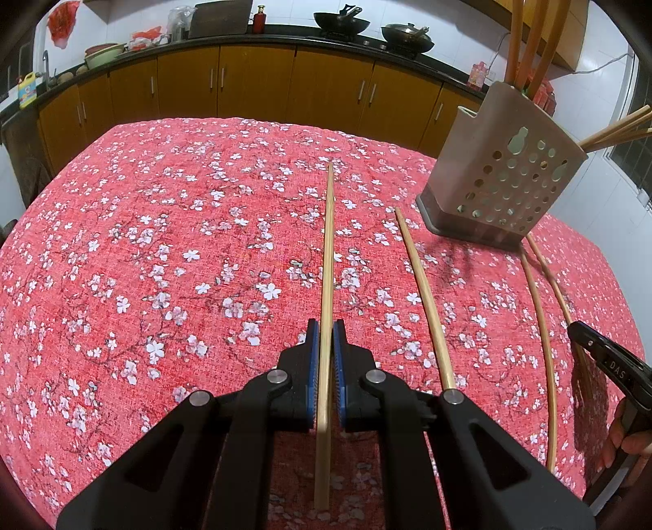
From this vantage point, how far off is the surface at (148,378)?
roughly 9 centimetres
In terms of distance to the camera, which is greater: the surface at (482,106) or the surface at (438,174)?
the surface at (438,174)
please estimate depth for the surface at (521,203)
roughly 17 centimetres
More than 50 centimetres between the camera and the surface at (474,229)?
no
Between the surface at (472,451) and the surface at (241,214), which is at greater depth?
the surface at (241,214)
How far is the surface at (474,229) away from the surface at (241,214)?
roughly 20 centimetres
